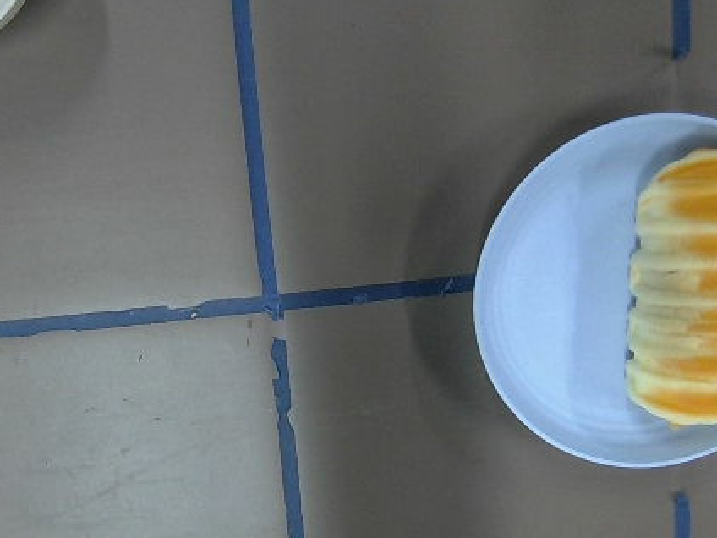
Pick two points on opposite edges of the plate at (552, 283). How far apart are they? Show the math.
True size ≈ 20.5 cm
Opposite edges: (629, 117), (629, 466)
Apparent size = 466 - 117 = 349 px
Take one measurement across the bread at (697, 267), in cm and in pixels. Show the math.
True size ≈ 15.3 cm
Opposite edges: (681, 426), (709, 150)
Apparent size = √((709 - 681)² + (426 - 150)²) = 277 px
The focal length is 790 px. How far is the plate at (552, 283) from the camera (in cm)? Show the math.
Distance = focal length · true size / apparent size = 790 · 20.5 / 349 = 46.4 cm
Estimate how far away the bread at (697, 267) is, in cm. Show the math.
Distance = focal length · true size / apparent size = 790 · 15.3 / 277 = 43.6 cm
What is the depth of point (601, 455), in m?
0.48
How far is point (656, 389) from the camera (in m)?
0.45
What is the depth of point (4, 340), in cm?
49.2
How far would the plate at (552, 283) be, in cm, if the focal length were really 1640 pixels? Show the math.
Distance = focal length · true size / apparent size = 1640 · 20.5 / 349 = 96.3 cm
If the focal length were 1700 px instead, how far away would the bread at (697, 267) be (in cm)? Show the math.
Distance = focal length · true size / apparent size = 1700 · 15.3 / 277 = 93.9 cm
